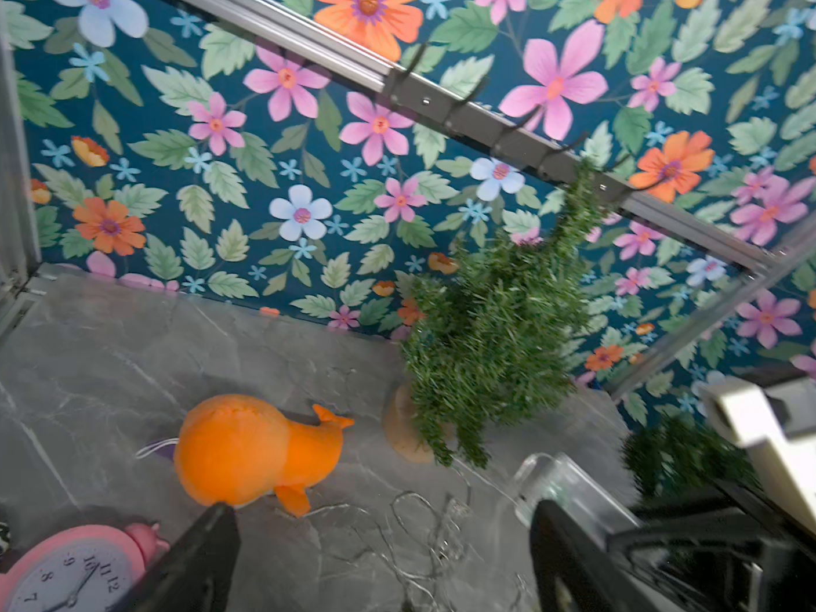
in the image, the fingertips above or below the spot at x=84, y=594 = above
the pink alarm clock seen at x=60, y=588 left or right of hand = left
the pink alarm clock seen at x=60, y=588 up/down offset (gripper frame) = 25.9cm down
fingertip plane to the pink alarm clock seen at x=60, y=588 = 12.5cm
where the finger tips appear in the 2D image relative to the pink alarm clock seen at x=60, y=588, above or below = above
